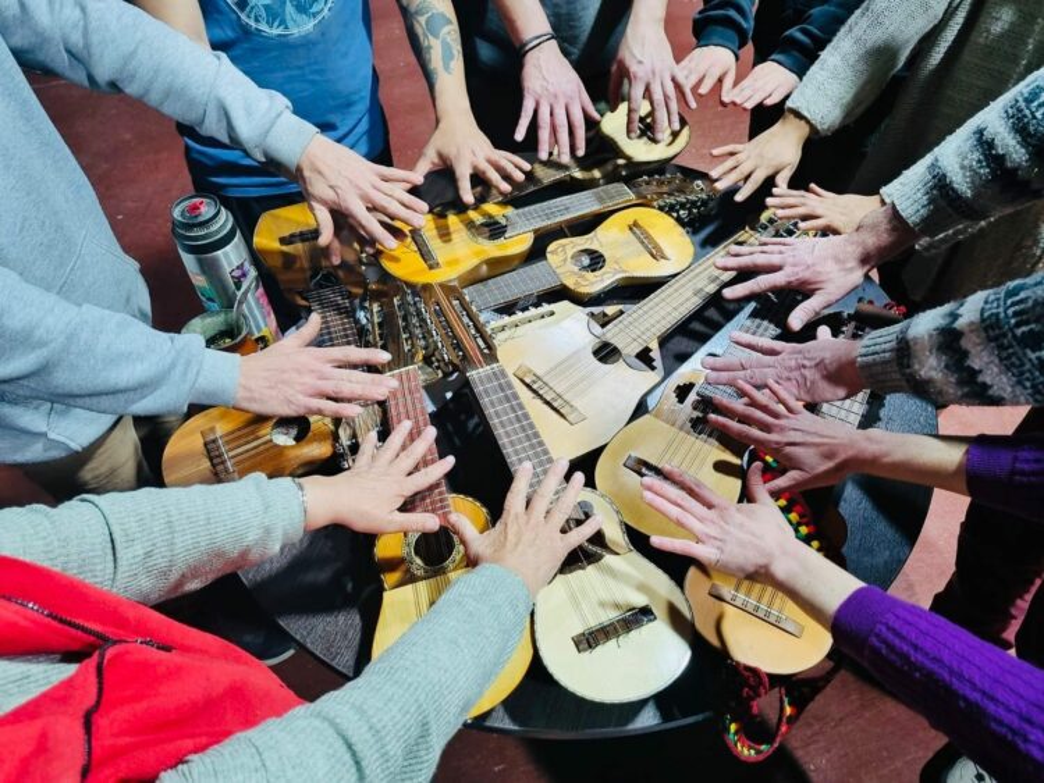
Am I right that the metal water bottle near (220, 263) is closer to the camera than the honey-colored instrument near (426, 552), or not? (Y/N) N
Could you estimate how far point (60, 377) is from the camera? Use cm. 77.4
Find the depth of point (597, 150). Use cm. 124.4
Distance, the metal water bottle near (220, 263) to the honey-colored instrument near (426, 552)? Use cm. 49.8
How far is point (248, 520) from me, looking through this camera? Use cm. 76.7
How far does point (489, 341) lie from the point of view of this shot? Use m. 0.973
